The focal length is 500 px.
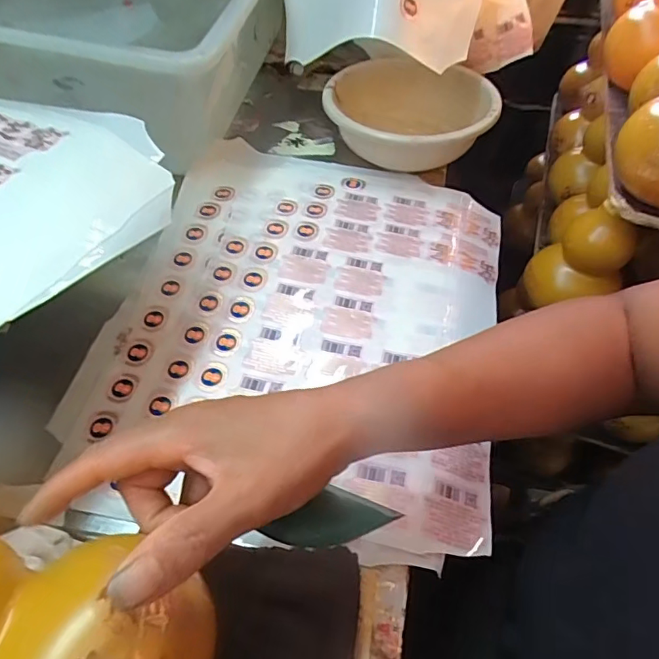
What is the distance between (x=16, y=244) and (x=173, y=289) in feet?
0.466

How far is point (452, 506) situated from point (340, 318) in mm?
176

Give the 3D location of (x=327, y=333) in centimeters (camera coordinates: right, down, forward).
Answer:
(-0.1, 0.3, 42.5)

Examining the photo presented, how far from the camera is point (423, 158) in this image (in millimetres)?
528

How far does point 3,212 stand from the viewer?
1.066 ft

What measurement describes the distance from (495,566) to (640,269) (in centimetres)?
44.0

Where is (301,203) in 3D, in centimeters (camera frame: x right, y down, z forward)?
(-2.9, -13.0, 51.7)

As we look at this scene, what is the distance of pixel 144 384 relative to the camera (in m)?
0.399

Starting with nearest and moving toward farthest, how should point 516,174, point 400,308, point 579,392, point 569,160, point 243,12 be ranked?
point 579,392, point 400,308, point 243,12, point 569,160, point 516,174

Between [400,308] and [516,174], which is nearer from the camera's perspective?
[400,308]

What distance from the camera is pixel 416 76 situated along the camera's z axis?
1.939 ft

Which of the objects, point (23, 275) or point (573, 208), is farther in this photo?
point (573, 208)

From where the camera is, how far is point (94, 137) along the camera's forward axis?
0.373 meters

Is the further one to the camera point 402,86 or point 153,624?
point 402,86

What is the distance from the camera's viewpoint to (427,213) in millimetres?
520

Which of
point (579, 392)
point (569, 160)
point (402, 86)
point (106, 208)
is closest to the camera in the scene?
point (579, 392)

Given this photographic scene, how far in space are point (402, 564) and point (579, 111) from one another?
2.292 ft

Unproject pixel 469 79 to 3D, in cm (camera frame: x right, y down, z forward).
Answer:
(16.6, -29.6, 59.1)

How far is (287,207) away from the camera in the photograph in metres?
0.512

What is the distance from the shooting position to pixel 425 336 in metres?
0.424

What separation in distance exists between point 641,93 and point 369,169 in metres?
0.269

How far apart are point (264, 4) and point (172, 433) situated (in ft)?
1.953

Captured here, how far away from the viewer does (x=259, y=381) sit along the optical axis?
39.9 centimetres
